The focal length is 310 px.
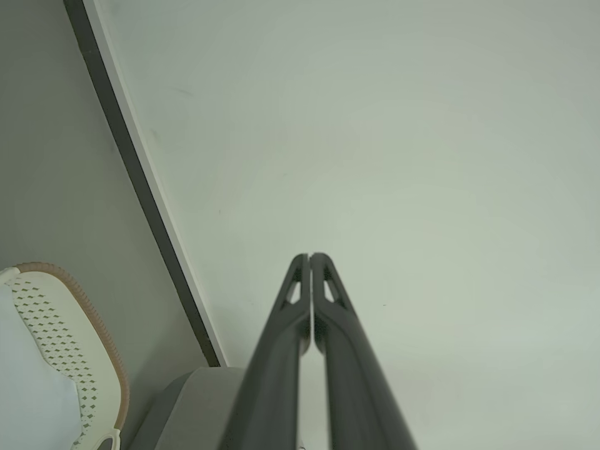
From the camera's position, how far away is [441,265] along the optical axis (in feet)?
2.570

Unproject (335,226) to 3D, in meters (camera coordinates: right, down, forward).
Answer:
(0.089, 0.005, 0.762)

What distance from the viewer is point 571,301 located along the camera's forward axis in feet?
2.579

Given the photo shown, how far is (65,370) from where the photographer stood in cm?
45.8

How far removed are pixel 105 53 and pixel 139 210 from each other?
13.73 inches

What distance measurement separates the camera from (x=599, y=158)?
2.050ft

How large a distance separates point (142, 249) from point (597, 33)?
3.479ft

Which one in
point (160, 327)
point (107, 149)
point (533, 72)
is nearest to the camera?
point (533, 72)

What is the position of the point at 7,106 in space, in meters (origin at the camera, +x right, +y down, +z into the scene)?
(-0.469, -0.191, 0.477)

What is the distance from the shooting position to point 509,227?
718mm

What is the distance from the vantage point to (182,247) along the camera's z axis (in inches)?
32.61

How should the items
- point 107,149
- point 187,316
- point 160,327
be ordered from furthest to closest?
1. point 187,316
2. point 160,327
3. point 107,149

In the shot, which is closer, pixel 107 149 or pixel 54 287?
pixel 54 287

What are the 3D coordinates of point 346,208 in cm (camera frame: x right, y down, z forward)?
(11.3, -3.9, 73.8)

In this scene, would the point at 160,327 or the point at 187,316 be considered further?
the point at 187,316

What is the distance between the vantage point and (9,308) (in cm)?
40.1

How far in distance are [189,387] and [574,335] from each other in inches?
42.31

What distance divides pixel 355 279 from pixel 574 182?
21.57 inches

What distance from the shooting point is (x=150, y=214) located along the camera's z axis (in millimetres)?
785

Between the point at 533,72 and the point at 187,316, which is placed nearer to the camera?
the point at 533,72

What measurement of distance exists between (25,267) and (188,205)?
452 millimetres

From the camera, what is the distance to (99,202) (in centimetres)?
65.0

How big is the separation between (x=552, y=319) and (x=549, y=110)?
585mm
